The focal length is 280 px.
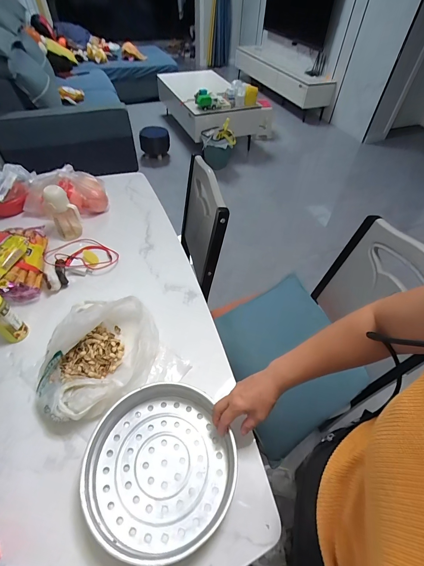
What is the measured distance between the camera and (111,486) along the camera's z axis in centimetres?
49.9

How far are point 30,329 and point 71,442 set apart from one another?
314 mm

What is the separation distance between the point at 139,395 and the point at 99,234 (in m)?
0.713

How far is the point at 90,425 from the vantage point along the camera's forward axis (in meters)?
0.565

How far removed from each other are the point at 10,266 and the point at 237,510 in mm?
760

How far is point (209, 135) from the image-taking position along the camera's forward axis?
2.605 meters

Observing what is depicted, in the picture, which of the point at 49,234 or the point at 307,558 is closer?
the point at 307,558

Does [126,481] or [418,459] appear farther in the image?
[126,481]

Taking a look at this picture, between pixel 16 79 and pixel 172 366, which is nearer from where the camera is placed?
pixel 172 366

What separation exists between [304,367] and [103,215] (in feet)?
3.043

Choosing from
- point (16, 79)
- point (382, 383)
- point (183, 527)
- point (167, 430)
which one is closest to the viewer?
point (183, 527)

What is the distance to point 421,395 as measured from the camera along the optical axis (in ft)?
0.785

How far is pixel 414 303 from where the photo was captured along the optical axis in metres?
0.327

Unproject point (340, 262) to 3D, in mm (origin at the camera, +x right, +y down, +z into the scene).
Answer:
(421, -68, 912)

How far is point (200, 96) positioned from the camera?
2485 mm

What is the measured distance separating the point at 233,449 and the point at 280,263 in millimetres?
1690

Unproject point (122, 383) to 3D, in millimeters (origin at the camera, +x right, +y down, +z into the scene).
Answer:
(-183, 205, 569)

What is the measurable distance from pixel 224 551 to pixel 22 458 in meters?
0.403

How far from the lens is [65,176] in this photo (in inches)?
37.54

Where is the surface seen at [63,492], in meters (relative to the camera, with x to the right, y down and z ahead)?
(-0.266, 0.374, 0.497)

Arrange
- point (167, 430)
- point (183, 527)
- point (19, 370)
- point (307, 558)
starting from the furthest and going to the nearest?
1. point (19, 370)
2. point (167, 430)
3. point (183, 527)
4. point (307, 558)

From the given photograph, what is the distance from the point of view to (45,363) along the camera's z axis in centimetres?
59.7

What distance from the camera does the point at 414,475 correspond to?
8.35 inches
